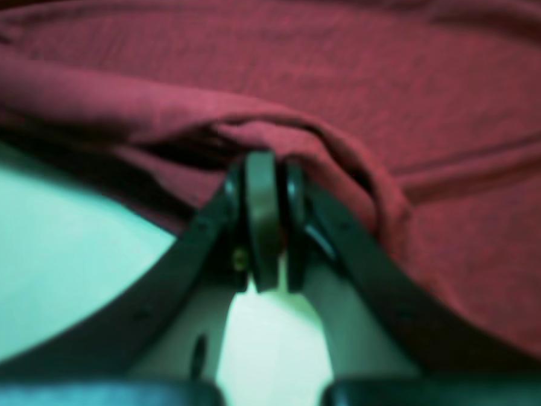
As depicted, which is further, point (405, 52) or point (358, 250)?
point (405, 52)

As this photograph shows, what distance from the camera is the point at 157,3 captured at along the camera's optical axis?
0.743 feet

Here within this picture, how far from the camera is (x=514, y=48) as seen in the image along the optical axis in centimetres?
18.6

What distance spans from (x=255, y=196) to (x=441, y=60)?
0.167 m

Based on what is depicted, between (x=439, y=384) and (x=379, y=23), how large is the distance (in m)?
0.214

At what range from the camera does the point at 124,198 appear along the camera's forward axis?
20.8 cm

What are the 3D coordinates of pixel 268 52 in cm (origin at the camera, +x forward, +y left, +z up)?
(21.0, 0.1, 9.6)

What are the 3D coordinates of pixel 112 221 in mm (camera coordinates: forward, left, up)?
(212, 100, -12)

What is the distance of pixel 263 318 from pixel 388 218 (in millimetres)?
91

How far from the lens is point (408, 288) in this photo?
64mm

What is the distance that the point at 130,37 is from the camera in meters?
0.228

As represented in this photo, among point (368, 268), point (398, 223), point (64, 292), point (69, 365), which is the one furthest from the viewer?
point (64, 292)

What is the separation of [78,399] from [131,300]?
0.082ft

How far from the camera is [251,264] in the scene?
9.9 cm

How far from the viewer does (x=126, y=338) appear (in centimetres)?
5.2

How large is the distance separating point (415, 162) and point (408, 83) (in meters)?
0.048

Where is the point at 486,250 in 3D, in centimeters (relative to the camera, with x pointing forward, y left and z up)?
(17.5, -11.6, -2.5)

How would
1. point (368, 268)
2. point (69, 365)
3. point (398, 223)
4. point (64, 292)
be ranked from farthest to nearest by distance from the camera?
point (64, 292)
point (398, 223)
point (368, 268)
point (69, 365)

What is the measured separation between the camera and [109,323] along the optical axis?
0.182 ft

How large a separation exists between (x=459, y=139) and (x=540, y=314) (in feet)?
0.329

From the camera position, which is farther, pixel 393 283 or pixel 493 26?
pixel 493 26

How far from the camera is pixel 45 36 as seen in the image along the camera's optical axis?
0.238 m

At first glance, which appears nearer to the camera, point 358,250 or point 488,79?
point 358,250
